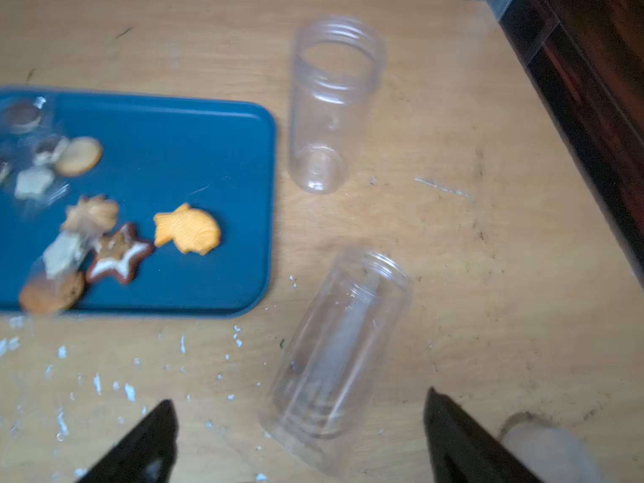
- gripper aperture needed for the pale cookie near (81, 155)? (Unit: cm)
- Probably around 4.4 cm.
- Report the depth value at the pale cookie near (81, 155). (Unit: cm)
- The pale cookie near (81, 155) sits about 27.4 cm away.
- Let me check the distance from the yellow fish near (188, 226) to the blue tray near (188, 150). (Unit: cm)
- Looks like 9.4 cm.
